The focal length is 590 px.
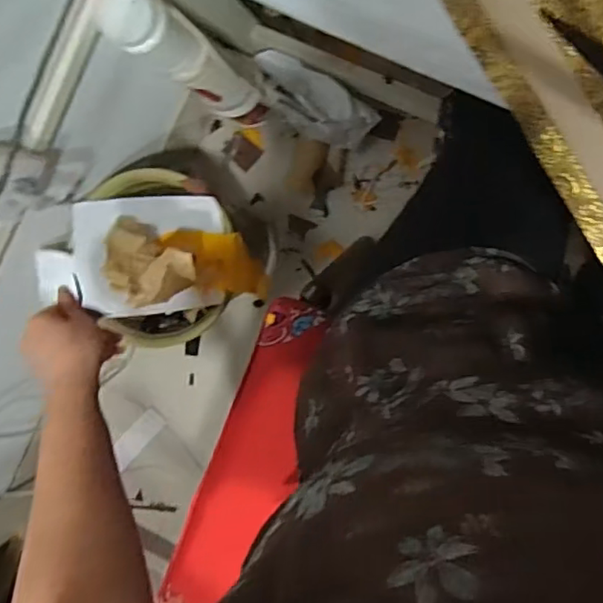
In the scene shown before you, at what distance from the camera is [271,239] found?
113.0 centimetres

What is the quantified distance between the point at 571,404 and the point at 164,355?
0.981m

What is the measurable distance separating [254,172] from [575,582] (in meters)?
0.982

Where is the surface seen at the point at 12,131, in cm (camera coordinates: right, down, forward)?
(-33.4, -20.8, 75.1)

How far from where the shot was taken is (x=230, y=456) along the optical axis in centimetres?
70.5

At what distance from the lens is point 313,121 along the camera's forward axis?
98.5 cm

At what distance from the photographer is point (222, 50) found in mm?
932

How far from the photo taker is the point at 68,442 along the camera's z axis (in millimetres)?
531

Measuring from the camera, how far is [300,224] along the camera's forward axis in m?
1.115

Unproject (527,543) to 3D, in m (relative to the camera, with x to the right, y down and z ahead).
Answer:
(0.093, 0.097, 0.236)

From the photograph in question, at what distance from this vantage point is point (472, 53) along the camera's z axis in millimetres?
338

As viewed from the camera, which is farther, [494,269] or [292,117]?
[292,117]

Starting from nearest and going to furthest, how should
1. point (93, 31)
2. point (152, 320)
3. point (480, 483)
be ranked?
point (480, 483) < point (93, 31) < point (152, 320)

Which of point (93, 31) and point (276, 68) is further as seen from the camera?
point (276, 68)

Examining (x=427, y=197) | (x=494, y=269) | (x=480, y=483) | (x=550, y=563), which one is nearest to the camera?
(x=550, y=563)

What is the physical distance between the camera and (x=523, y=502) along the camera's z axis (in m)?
0.250

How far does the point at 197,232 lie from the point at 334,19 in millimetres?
560

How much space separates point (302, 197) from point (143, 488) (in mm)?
657

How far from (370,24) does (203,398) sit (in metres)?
0.965

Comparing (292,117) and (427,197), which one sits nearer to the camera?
(427,197)

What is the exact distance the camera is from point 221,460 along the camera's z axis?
2.320ft

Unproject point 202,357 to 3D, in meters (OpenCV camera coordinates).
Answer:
(-0.177, 0.099, 1.208)

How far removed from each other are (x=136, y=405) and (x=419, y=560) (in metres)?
1.093
